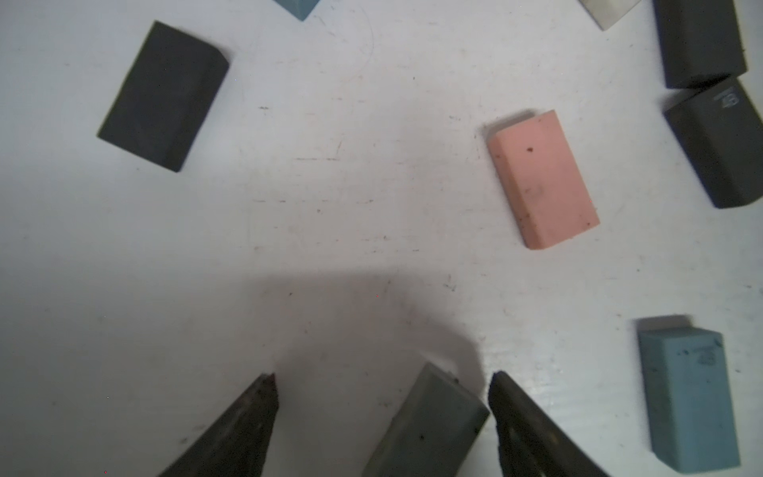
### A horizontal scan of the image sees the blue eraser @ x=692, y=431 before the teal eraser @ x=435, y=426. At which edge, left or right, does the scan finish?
left

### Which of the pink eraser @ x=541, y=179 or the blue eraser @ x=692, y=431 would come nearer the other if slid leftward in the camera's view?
the blue eraser

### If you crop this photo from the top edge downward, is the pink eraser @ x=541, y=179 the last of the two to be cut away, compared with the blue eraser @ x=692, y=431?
no

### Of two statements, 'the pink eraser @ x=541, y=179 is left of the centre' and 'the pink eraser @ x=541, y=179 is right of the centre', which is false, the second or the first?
the first

